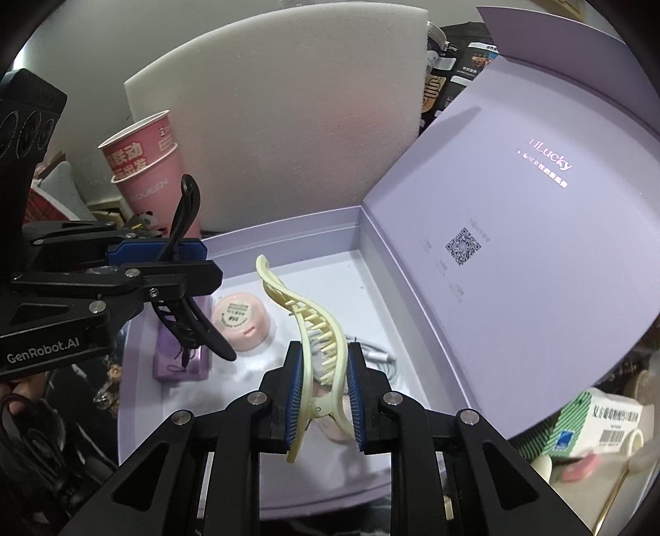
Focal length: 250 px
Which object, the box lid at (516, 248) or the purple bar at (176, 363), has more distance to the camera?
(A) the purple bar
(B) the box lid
(A)
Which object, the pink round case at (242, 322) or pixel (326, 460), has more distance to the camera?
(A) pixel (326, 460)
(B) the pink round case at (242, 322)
(B)
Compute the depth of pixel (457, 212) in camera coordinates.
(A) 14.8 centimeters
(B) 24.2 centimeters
(A)
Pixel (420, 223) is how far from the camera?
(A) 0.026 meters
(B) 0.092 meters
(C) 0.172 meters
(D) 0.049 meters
(C)
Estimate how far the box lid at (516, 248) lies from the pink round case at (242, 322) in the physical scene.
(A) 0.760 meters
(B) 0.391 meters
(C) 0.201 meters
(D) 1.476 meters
(C)
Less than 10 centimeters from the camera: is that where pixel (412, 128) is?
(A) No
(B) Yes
(A)
